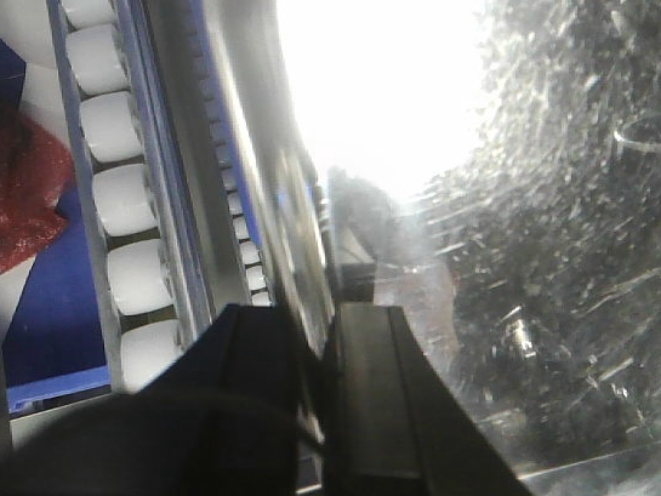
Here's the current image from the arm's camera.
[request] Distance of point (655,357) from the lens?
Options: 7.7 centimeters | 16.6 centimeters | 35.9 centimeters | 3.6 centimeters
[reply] 16.6 centimeters
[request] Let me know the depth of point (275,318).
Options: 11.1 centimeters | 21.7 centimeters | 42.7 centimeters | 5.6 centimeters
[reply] 11.1 centimeters
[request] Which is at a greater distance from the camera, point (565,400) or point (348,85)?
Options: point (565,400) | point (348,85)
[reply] point (565,400)
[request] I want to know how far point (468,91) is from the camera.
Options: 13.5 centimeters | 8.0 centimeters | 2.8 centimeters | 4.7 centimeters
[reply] 13.5 centimeters
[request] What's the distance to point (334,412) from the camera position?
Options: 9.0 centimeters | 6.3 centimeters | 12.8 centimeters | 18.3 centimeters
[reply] 9.0 centimeters
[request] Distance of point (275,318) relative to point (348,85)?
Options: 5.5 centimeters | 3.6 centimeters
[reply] 5.5 centimeters
